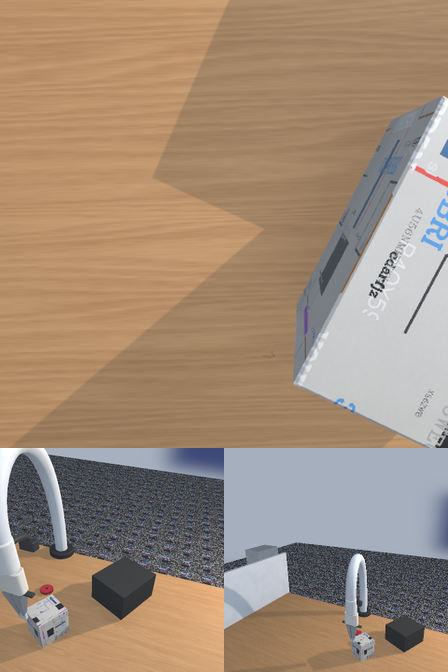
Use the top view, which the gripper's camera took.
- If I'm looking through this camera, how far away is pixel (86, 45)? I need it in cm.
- Somewhere near 22.0 cm.
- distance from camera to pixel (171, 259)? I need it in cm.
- 22.4 cm, roughly.
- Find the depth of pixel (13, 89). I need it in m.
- It's roughly 0.225 m from the lens.
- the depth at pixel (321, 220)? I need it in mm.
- It's 215 mm away.
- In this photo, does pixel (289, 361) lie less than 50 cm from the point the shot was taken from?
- Yes
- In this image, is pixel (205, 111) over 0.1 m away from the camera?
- Yes
